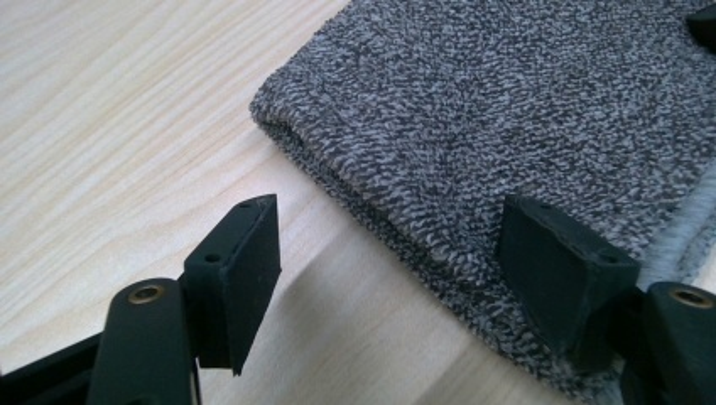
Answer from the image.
Need depth of the point at <569, 186> from the camera. In cm, please. Reply in plain English. Roughly 9.9 centimetres from the viewpoint.
Let me know the depth of the point at <88, 39>. In cm, please. Reply in plain English. It's roughly 18.1 centimetres from the lens.
Along the viewing direction, how far away is the point at <417, 280> (cm)? Reply in plain English. Its depth is about 11.0 centimetres.
How far is it from the point at <417, 280> over to the point at <505, 127> (cm)? Reply in plain English. I'd say 5.4 centimetres.
Looking at this photo, what's the depth of the point at <196, 230> (cm)? Reply in plain English. 12.5 centimetres, roughly.
distance camera the point at <505, 127>
In cm, please. Reply in plain English. Its depth is about 11.2 centimetres.
For this image, determine the depth of the point at <395, 51>. In cm, please. Reply in plain English. Close to 12.5 centimetres.
